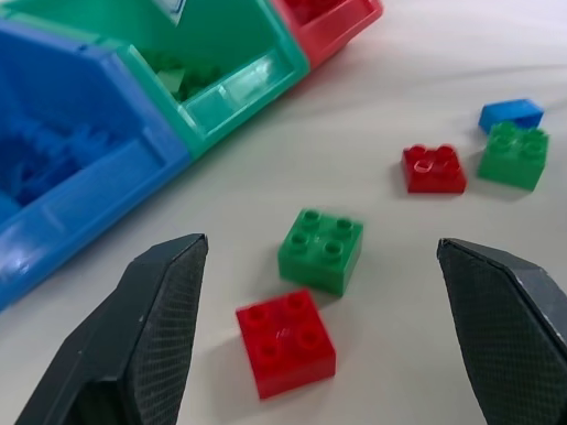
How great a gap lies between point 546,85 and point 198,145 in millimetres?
261

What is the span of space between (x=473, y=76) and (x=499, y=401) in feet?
1.041

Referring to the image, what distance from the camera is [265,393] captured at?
6.37 inches

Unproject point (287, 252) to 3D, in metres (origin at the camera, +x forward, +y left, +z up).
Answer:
(0.199, -0.002, -0.018)

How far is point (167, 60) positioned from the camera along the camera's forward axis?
1.142 feet

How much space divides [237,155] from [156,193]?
0.188ft

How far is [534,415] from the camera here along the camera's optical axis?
0.064 metres

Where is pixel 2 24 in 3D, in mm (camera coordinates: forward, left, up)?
(258, 165, 110)

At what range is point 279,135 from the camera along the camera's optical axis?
11.77 inches

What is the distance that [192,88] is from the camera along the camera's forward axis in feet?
1.051

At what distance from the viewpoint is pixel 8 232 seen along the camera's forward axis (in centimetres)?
18.0

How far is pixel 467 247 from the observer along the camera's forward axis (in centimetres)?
9.3

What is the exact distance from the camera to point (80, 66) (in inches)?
9.07

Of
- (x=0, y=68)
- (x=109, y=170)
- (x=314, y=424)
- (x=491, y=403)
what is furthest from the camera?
(x=0, y=68)

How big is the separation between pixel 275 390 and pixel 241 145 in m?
0.174

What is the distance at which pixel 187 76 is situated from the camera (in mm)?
340

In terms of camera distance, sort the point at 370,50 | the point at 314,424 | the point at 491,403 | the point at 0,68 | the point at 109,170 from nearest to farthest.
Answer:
1. the point at 491,403
2. the point at 314,424
3. the point at 109,170
4. the point at 0,68
5. the point at 370,50

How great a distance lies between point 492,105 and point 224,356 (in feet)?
0.762

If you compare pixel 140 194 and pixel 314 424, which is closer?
pixel 314 424

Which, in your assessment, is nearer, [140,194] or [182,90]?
[140,194]

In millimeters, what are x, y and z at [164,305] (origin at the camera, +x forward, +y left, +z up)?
(72, 20, -16)

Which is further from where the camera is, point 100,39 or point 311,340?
point 100,39
